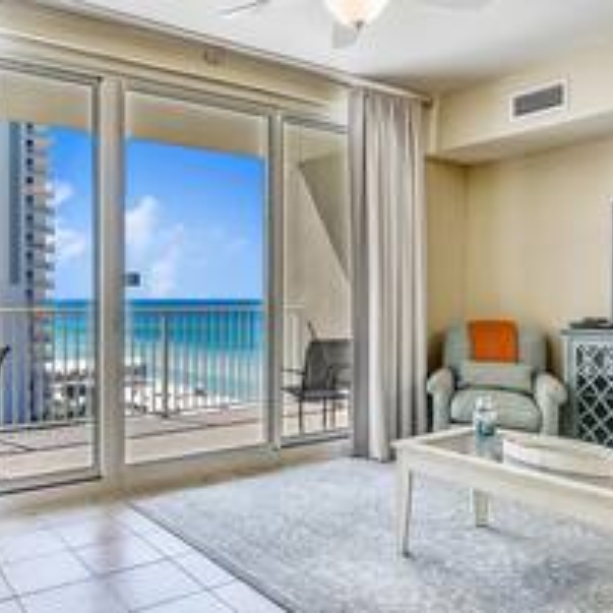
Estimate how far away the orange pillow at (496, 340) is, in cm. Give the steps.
Edge pixels: (468, 340), (519, 340)
Actual size: about 33.6 cm
Size in pixels = 519 - 468 = 51 px
Focal length: about 670 px
Distance = focal length * actual size / size in pixels = 670 * 33.6 / 51 = 441.4 cm
